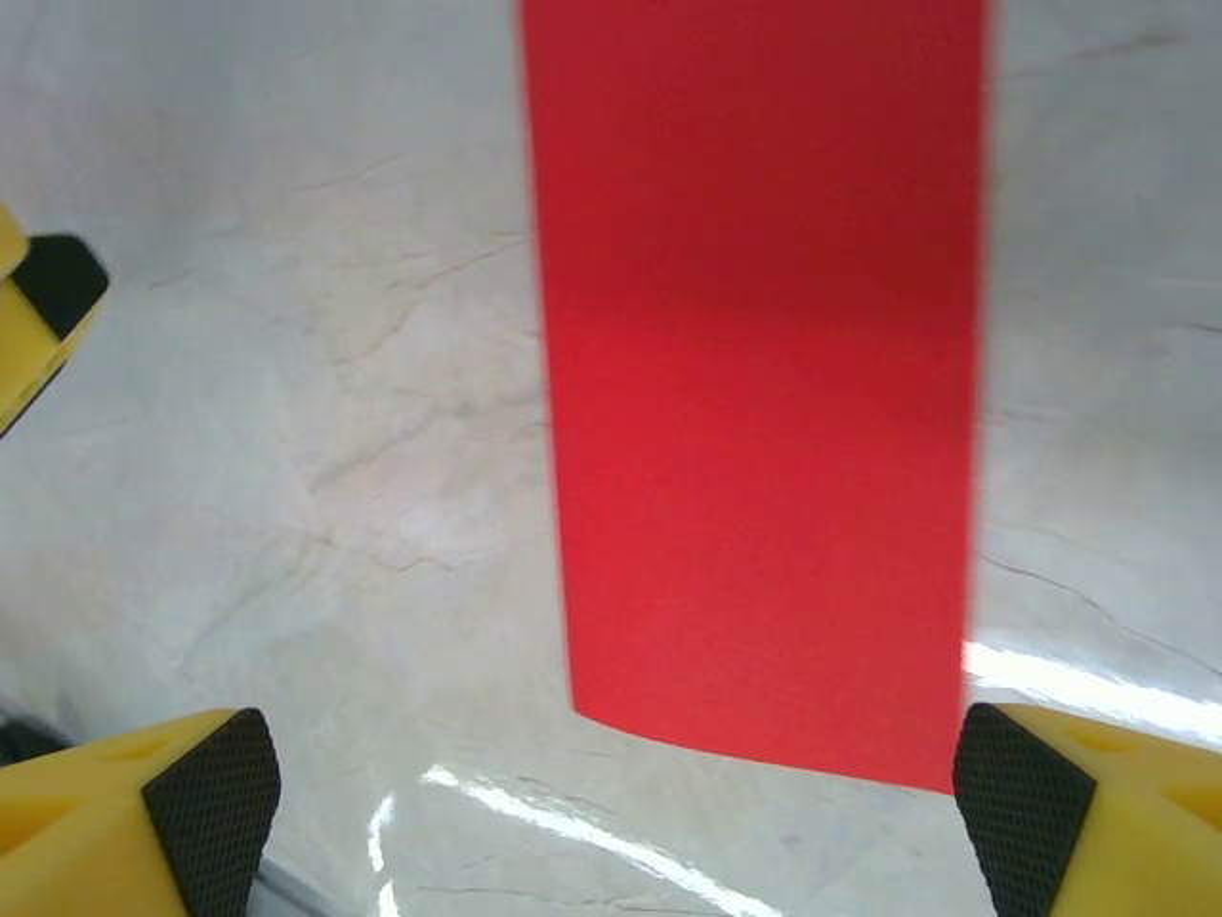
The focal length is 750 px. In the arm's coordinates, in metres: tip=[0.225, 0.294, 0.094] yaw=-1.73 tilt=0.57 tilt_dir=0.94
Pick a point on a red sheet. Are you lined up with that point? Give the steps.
Red sheet: at (757, 170)
Where the gripper would land: (804, 550)
Gap right in the picture ≈ -0.013 m
Gap up in the picture ≈ 0.080 m
Picture right, in the arm's axes = (cos(yaw), sin(yaw)) = (cos(-1.73), sin(-1.73)) = (-0.159, -0.987)
Picture up, in the arm's axes = (-sin(yaw), cos(yaw)) = (0.987, -0.159)
Move = gap right · picture right + gap up · picture up = -0.013 · (-0.159, -0.987) + 0.080 · (0.987, -0.159) = (0.081, 0.000) m
Goal = tip + move = (0.225, 0.294) + (0.081, 0.000) = (0.306, 0.294) m
Distance to move = √(0.081² + 0.000²) = 0.081 m
Lined up (within 0.02 m)? 0.081 ≥ 0.02, so no
